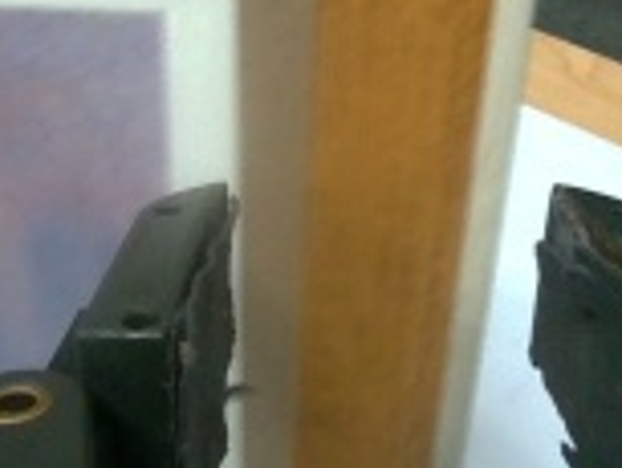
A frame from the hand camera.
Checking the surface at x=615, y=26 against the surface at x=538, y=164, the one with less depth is the surface at x=538, y=164.
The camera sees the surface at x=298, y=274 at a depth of 10.7 cm.
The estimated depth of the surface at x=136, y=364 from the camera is 7.1 cm.
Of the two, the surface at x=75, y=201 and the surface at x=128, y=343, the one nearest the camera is the surface at x=128, y=343.
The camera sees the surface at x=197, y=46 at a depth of 9.9 cm.
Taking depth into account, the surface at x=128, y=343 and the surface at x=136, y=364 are 0.2 cm apart.
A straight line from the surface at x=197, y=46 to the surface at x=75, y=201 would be 3.1 cm long.
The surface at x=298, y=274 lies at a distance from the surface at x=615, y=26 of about 163.5 cm.
